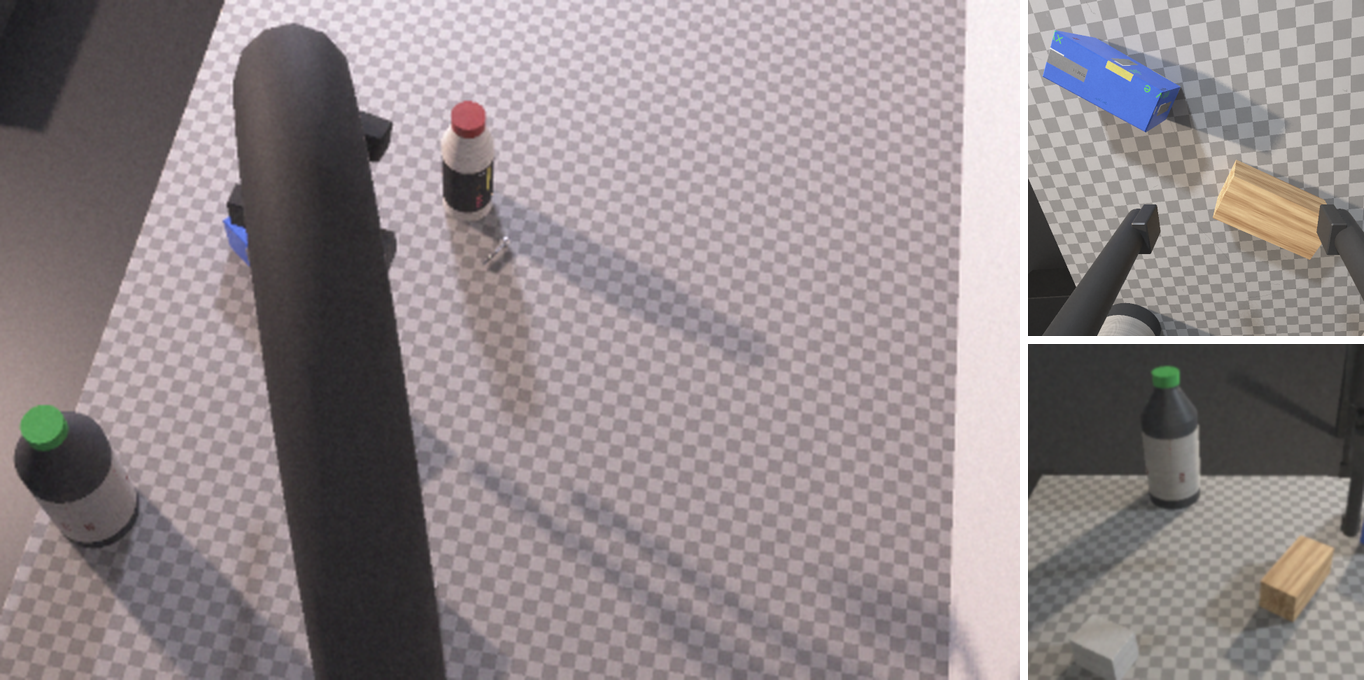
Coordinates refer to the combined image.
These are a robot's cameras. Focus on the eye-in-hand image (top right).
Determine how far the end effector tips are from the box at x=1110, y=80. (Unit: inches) 4.4
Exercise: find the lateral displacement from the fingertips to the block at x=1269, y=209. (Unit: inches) right: 0.9
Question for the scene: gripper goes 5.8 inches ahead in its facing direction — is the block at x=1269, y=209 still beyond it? no
